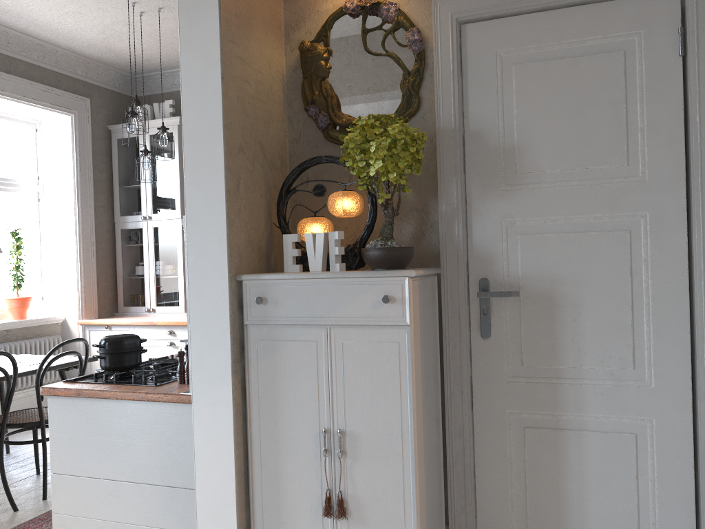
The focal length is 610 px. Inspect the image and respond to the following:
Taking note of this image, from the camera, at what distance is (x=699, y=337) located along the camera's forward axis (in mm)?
2009

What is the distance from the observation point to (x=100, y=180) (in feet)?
19.8

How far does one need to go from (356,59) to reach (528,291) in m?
1.14

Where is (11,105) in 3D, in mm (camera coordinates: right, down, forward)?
(-3162, -1371, 5246)

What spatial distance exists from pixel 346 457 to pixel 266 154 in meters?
1.19

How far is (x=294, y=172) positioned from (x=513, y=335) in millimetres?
1035

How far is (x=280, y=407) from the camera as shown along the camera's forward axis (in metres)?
2.13

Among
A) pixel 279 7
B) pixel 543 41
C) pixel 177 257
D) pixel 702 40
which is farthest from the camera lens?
pixel 177 257

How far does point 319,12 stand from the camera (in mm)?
2507

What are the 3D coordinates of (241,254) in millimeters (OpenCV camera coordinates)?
(-497, -36, 2216)

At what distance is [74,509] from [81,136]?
429 cm

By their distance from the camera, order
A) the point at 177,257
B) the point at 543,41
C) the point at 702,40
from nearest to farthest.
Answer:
the point at 702,40 → the point at 543,41 → the point at 177,257

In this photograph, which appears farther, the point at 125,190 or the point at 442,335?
the point at 125,190

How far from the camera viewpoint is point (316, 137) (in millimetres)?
2521

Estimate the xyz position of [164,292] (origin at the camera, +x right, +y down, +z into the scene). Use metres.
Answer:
(-2.08, 0.27, 5.93)

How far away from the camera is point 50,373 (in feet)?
18.3

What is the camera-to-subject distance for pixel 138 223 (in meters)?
6.01

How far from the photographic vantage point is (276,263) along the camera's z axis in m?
2.45

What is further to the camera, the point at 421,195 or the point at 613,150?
the point at 421,195

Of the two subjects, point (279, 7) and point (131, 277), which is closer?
point (279, 7)

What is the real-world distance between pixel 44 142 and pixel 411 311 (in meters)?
5.24

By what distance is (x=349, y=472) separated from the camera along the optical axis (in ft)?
6.72

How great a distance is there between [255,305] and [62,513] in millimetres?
1267
